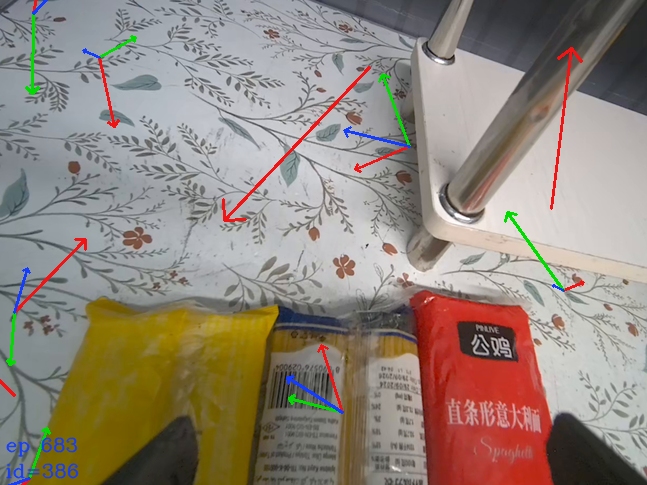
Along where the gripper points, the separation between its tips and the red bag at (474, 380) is 0.084 metres.
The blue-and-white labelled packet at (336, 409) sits 0.092 metres from the gripper's fingertips.
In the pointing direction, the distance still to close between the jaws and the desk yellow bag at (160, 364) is 0.059 metres.
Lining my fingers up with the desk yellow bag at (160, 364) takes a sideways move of 0.095 metres left.
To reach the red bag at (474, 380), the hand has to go right.
